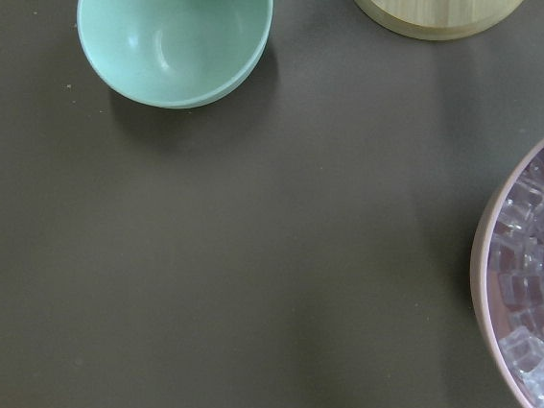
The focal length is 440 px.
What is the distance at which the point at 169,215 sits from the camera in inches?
13.53

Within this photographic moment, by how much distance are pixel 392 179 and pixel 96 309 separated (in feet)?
0.81

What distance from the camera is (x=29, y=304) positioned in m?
0.35

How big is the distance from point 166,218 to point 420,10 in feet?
0.80

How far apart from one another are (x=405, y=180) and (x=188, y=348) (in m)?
0.20

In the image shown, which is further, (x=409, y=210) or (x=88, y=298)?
(x=88, y=298)

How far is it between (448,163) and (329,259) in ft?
0.36

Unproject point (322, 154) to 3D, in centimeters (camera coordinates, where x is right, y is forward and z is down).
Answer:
(3.8, 33.4, -3.8)

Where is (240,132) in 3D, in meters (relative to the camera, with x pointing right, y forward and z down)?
(-0.024, 0.342, -0.055)

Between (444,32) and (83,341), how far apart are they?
358mm

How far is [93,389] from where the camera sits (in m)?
0.34

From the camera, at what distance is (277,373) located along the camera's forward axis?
0.33m

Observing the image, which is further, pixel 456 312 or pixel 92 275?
pixel 92 275

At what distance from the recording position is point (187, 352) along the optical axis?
0.34 meters

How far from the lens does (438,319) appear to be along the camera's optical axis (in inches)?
12.47

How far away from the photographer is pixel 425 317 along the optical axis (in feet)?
1.04

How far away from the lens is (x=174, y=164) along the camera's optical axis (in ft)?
1.14

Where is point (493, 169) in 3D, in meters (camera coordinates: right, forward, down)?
(0.159, 0.319, -0.025)

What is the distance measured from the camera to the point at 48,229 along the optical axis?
354mm

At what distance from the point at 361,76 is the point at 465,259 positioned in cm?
15.4

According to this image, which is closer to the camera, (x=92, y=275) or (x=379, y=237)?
(x=379, y=237)
